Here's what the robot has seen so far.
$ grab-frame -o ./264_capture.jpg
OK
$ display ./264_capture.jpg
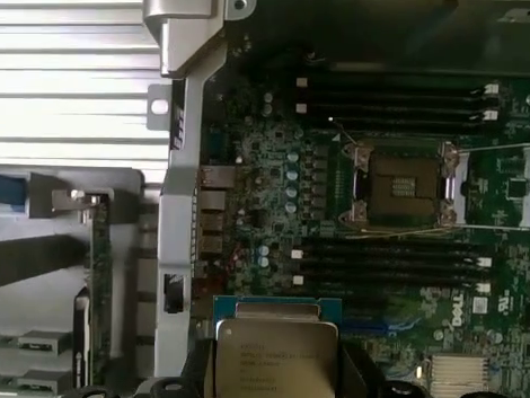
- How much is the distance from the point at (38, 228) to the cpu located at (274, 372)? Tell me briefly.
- Roughly 32.1cm in a straight line.
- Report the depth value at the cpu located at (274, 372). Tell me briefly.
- 13.5cm or so.
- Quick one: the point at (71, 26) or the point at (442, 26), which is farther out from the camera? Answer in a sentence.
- I'd go with the point at (71, 26).
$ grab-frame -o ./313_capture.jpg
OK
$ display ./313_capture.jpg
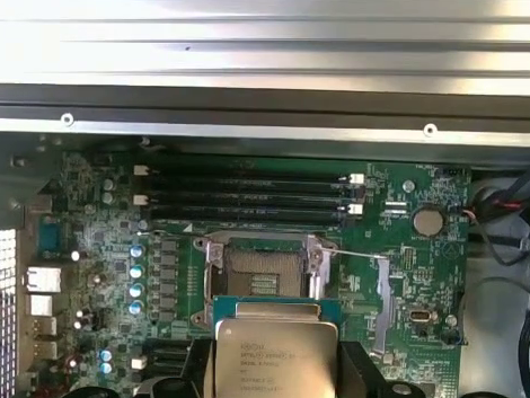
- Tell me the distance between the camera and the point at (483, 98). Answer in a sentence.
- The camera is 17.2cm from the point at (483, 98).
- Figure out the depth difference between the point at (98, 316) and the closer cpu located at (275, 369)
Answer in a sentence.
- It's 17.7cm farther away.
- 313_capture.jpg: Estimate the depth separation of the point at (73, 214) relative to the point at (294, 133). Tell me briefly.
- By about 15.0cm.
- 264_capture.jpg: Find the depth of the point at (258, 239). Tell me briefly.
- Roughly 37.0cm.
